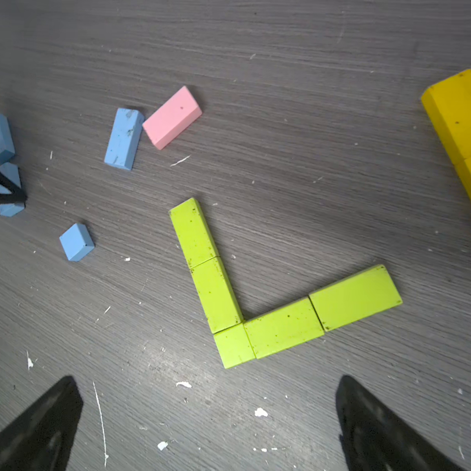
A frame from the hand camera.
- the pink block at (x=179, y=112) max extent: 6.0 cm.
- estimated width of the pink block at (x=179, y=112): 3.2 cm.
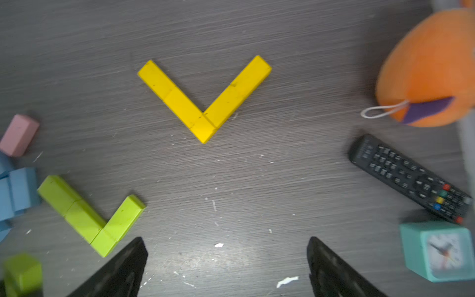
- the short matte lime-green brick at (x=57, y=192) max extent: 5.8 cm.
